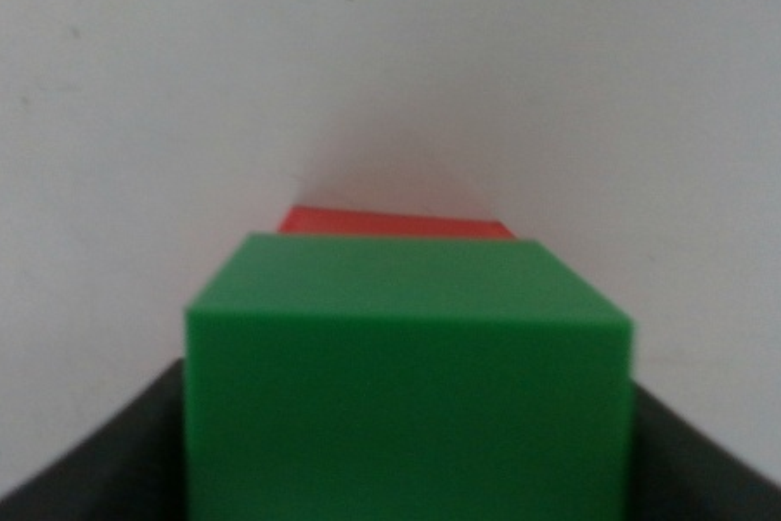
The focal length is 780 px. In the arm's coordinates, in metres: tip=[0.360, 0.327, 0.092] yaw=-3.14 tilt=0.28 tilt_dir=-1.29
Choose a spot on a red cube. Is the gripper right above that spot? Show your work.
Red cube: at (393, 224)
Where the gripper would land: (388, 418)
Offset right in the image: about -0.001 m
Offset up in the image: about 0.023 m
Image right, in the arm's axes = (cos(yaw), sin(yaw)) = (cos(-3.14), sin(-3.14)) = (-1.000, -0.002)
Image up, in the arm's axes = (-sin(yaw), cos(yaw)) = (0.002, -1.000)
Move = offset right * image right + offset up * image up = -0.001 * (-1.000, -0.002) + 0.023 * (0.002, -1.000) = (0.001, -0.023) m
Target = tip + move = (0.360, 0.327) + (0.001, -0.023) = (0.361, 0.304) m
Length of the move = sqrt(0.001^2 + (-0.023)^2) = 0.023 m
Lined up (within 0.02 m)? 0.023 >= 0.02, so no
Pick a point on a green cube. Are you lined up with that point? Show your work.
Green cube: at (407, 402)
Where the gripper would land: (388, 418)
Offset right in the image: about 0.002 m
Offset up in the image: about 0.012 m
Image right, in the arm's axes = (cos(yaw), sin(yaw)) = (cos(-3.14), sin(-3.14)) = (-1.000, -0.002)
Image up, in the arm's axes = (-sin(yaw), cos(yaw)) = (0.002, -1.000)
Move = offset right * image right + offset up * image up = 0.002 * (-1.000, -0.002) + 0.012 * (0.002, -1.000) = (-0.002, -0.012) m
Target = tip + move = (0.360, 0.327) + (-0.002, -0.012) = (0.358, 0.315) m
Length of the move = sqrt((-0.002)^2 + (-0.012)^2) = 0.012 m
Lined up (within 0.02 m)? 0.012 < 0.02, so yes
